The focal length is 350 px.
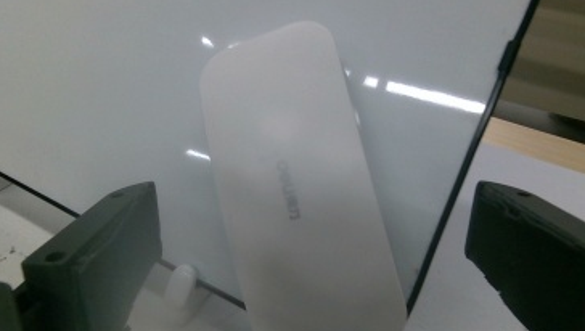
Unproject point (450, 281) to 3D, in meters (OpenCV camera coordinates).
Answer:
(0.099, 0.073, 0.220)

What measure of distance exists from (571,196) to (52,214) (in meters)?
0.40

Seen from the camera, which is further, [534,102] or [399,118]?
[534,102]

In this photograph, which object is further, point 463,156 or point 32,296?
point 463,156

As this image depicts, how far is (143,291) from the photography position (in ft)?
0.62

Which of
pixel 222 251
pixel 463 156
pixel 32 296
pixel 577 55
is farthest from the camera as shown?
pixel 577 55

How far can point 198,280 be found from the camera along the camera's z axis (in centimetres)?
16.8

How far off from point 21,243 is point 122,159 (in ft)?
0.29

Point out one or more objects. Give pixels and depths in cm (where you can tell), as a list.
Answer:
- whiteboard [87,77]: 19.3 cm
- white eraser [304,198]

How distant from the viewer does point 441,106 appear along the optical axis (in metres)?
0.15

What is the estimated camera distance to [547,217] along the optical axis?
7.3 cm

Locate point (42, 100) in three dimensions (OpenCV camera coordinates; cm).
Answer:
(-14.7, -3.8, 20.1)

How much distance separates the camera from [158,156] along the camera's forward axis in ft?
0.58

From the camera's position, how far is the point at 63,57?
0.652 feet

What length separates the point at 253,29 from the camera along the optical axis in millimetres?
169

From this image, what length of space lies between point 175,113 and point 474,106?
0.14 metres

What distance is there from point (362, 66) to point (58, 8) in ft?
0.60

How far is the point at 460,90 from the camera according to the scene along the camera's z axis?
14.5 centimetres
